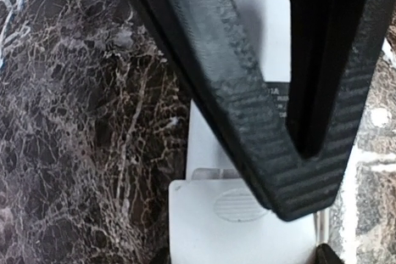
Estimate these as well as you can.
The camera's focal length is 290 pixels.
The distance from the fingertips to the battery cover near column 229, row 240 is 0.013 metres.
